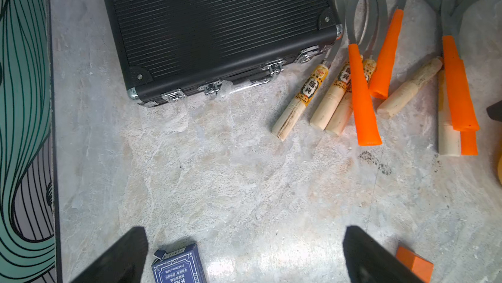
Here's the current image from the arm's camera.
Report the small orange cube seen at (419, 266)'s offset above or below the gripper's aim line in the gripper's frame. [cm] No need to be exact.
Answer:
21 cm down
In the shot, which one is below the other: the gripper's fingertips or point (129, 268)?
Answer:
point (129, 268)
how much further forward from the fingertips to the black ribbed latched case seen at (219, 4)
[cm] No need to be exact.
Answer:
24 cm
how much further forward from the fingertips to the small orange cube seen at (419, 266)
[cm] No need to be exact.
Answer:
10 cm
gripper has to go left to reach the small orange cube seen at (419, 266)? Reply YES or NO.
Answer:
NO
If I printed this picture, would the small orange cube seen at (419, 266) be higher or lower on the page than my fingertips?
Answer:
lower
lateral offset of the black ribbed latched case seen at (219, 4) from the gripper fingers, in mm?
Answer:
34 mm to the left
